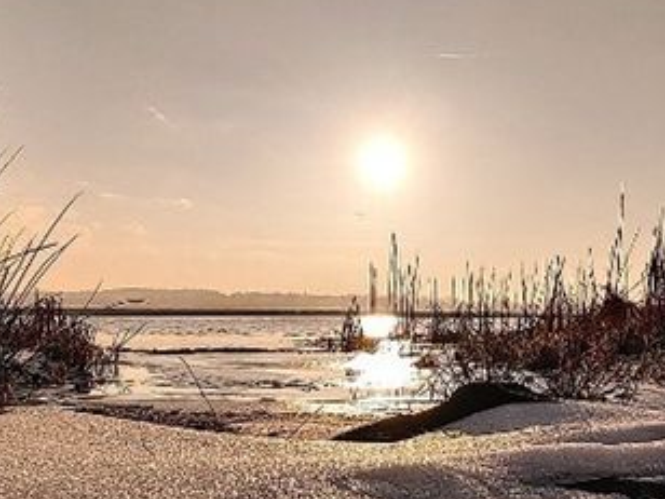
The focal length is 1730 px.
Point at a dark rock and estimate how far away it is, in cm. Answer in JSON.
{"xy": [441, 413], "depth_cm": 376.9}
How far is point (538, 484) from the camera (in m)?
2.939
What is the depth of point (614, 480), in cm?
294.5
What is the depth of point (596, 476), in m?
2.960
